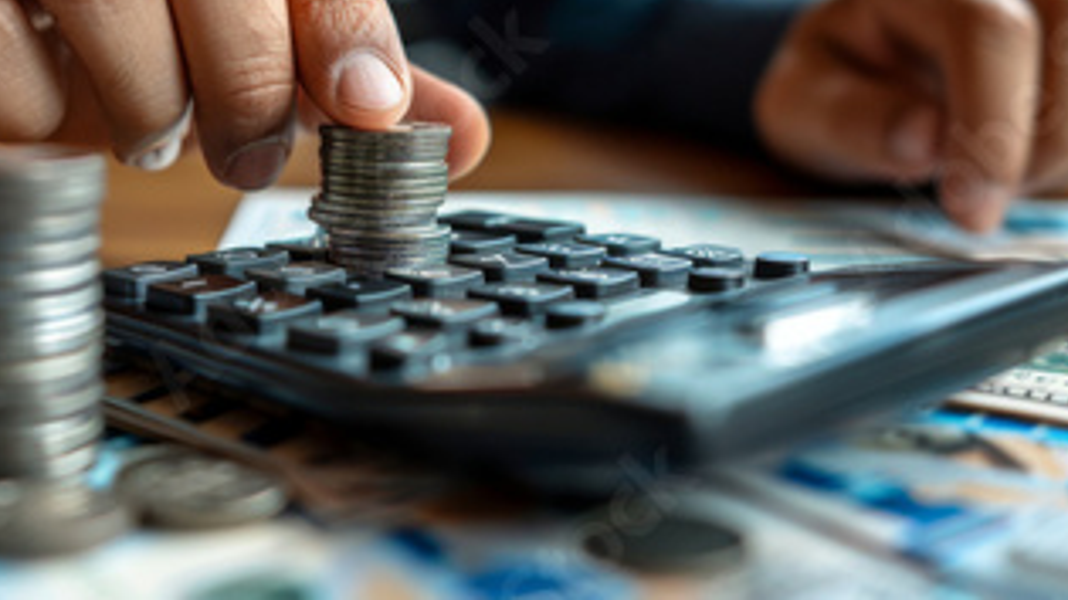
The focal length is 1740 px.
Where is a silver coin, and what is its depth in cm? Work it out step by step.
Position in the image: (198, 489)
Edge pixels: (116, 483), (286, 500)
Size in pixels = sqrt((286 - 116)^2 + (500 - 483)^2) = 171 px
Real size: about 2.2 cm
Distance = focal length * real size / size in pixels = 1740 * 2.2 / 171 = 22.4 cm
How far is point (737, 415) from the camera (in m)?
0.22
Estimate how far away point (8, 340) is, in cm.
23.3
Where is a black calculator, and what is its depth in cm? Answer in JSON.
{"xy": [591, 340], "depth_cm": 25.2}
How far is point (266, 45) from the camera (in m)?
0.34
